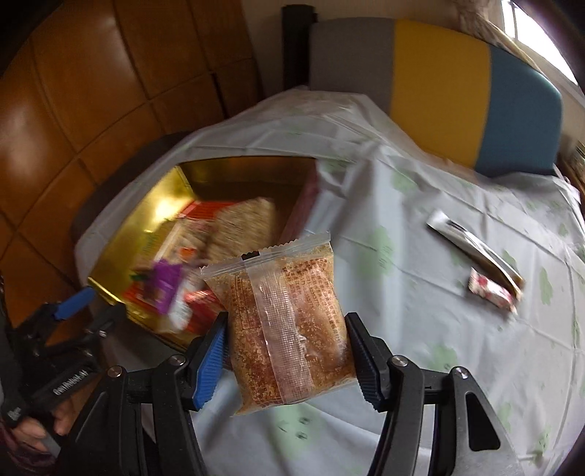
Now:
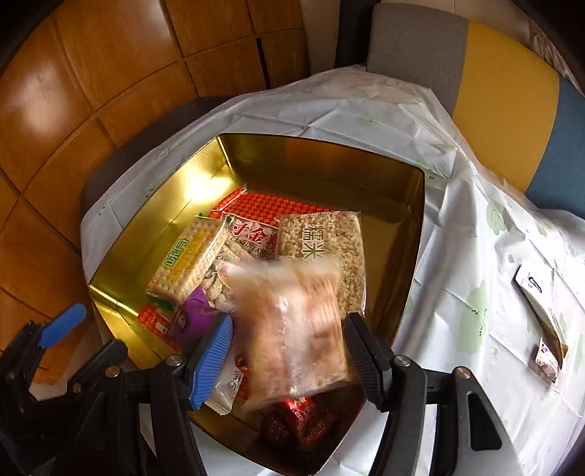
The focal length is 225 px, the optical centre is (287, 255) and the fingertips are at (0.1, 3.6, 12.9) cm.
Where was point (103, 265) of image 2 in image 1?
[95, 270]
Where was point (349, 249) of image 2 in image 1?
[259, 221]
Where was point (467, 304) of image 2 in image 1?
[365, 245]
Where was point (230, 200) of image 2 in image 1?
[189, 210]
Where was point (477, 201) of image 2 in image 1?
[377, 171]
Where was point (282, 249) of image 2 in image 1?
[215, 229]
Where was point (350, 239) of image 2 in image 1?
[260, 214]
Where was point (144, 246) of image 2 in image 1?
[127, 251]
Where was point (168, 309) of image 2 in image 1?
[144, 281]
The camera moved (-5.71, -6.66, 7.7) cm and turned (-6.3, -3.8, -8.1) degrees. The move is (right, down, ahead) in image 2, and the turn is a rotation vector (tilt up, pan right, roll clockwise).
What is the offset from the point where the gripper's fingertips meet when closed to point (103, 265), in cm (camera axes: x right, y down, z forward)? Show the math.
Same point in image 1: (95, 270)
Lens distortion: too large to triangulate
Depth by eye ≈ 18.9 cm
Right of the camera ≈ -20.5 cm
Down from the camera ≈ 1.1 cm
Offset = (right, down, depth) - fingertips = (-20.5, 1.1, 18.9) - (0.1, 3.6, 12.9) = (-20.6, -2.5, 6.0) cm
Would closing now pinch that exact spot? no
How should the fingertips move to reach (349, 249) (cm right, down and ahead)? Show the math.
Same point in image 1: (259, 221)
Lens distortion: small
With the camera's turn undone = (259, 221) rotated by (6.3, 3.8, 8.1) degrees = (280, 193)
Disparity in x = 280 - 349 = -69 px
Pixels from centre = 280 - 287 = -7 px
Depth = (focal length × move right - pixels from centre × move ahead) / disparity = (225 × (-5.71) - (-7) × 7.7) / (-69) = (-1284.75 - (-53.9)) / (-69) = -1230.85 / (-69) = 17.8 cm
Right of the camera ≈ 5.1 cm
Down from the camera ≈ -0.5 cm
Offset = (right, down, depth) - fingertips = (5.1, -0.5, 17.8) - (0.1, 3.6, 12.9) = (5.0, -4.1, 4.9) cm
Would closing now pinch that exact spot? no
